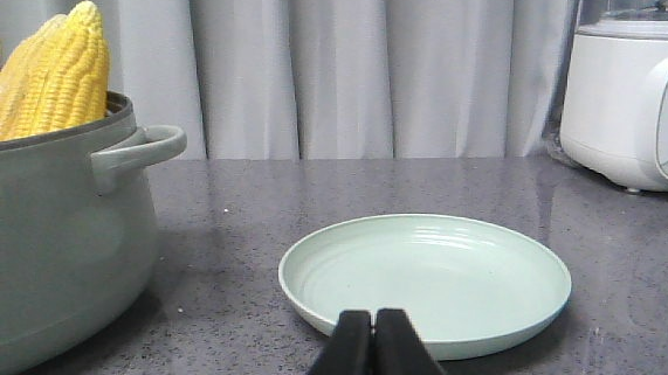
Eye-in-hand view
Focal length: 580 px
The corn at pixel (53, 75) lies ahead of the gripper tips, along the gripper axis, by 281mm.
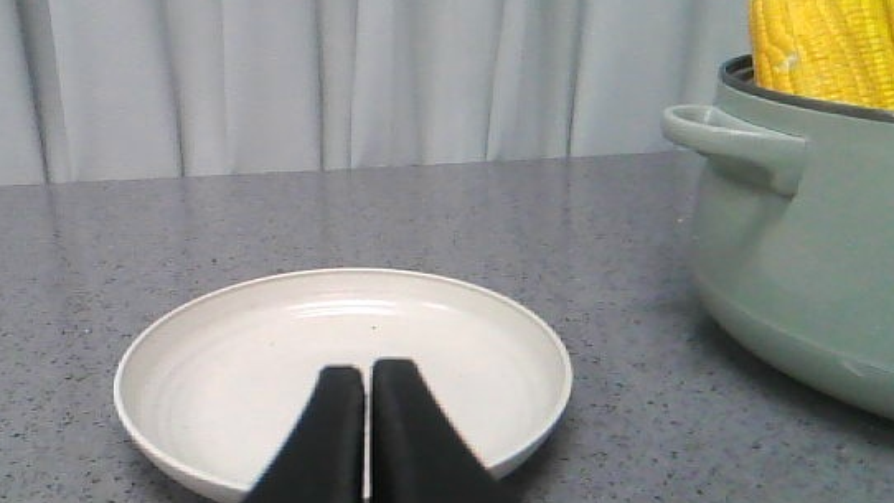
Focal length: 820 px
The corn at pixel (820, 7) lies ahead of the gripper tips, along the gripper axis, by 311mm.
